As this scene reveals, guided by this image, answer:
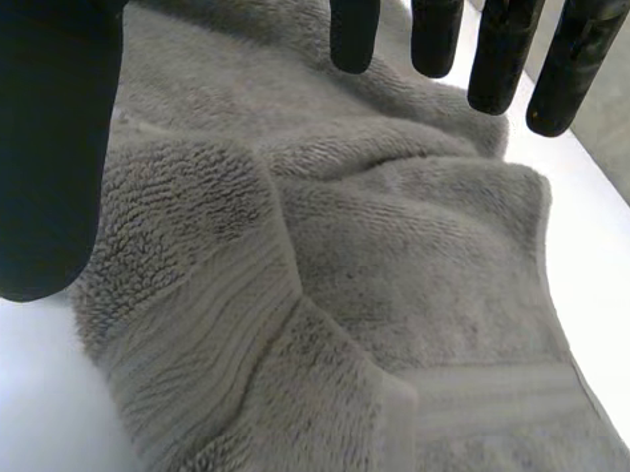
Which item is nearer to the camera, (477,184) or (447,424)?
(447,424)

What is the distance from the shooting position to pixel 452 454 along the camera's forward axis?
21.1 cm

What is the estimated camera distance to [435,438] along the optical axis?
211 millimetres

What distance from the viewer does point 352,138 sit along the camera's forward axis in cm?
28.6

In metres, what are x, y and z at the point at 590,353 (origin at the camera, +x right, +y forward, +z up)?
(0.187, 0.345, -0.079)

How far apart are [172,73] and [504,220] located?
0.685 ft

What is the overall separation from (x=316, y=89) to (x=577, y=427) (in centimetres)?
23.8

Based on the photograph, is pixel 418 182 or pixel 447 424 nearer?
pixel 447 424

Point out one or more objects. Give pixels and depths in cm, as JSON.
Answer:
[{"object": "towel", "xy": [354, 271], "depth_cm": 24.3}]

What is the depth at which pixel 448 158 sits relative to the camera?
320mm

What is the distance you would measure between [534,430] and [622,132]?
1.682ft

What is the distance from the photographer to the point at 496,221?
1.037ft

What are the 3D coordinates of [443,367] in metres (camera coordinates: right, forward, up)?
(0.059, 0.238, -0.061)

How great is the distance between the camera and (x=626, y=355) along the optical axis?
37.5cm

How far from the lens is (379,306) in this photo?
23.8 centimetres

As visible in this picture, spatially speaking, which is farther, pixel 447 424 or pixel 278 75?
pixel 278 75

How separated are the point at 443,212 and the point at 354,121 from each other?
72 mm

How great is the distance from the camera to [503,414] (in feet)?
0.796
